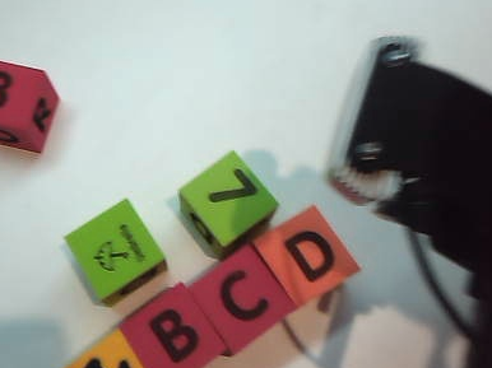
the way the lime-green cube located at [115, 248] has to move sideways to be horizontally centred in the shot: right.
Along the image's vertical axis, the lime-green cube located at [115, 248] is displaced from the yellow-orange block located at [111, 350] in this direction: up.
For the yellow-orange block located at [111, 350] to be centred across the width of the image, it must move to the right.
